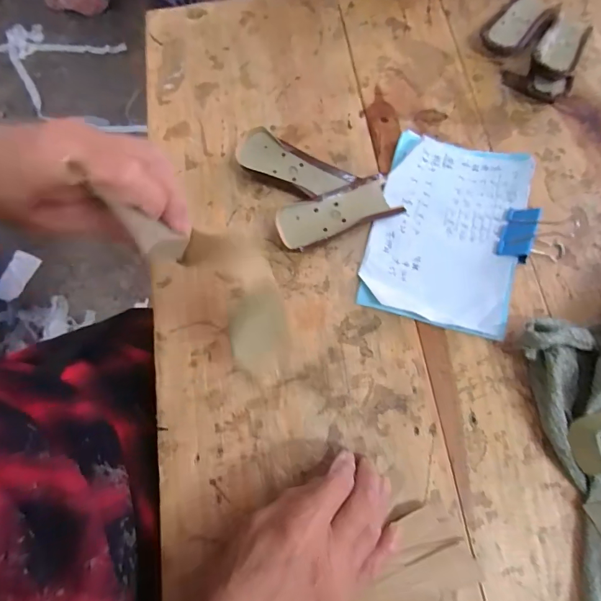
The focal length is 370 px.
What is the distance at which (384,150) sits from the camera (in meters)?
0.38

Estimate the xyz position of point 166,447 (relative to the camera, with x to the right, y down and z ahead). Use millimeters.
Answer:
(-111, 122, 307)

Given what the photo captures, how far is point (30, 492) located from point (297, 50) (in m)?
0.48

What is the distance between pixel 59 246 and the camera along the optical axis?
1.14 meters

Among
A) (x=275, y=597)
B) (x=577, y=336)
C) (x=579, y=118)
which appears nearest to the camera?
(x=275, y=597)

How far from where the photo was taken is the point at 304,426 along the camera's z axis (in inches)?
12.18

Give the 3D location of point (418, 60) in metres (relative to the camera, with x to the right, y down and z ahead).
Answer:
(0.135, -0.273, 0.420)

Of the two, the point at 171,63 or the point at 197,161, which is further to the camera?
the point at 171,63

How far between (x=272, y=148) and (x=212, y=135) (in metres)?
0.07

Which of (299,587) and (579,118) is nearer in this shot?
(299,587)

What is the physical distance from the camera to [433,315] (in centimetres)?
32.8

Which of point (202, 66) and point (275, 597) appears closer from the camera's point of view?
point (275, 597)

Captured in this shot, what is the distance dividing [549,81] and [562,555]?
44.1 cm

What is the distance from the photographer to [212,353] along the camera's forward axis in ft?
1.08

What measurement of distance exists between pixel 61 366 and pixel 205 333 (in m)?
0.15

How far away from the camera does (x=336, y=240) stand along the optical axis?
356mm

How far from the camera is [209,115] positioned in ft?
1.31

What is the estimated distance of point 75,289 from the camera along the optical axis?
111.7cm

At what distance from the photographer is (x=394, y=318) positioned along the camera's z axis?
13.19 inches

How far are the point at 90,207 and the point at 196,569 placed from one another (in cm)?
27.0

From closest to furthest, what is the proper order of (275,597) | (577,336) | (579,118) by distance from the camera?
(275,597), (577,336), (579,118)

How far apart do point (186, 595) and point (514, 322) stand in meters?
0.34

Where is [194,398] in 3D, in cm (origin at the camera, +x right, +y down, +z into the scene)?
(-9.1, 8.4, 31.6)
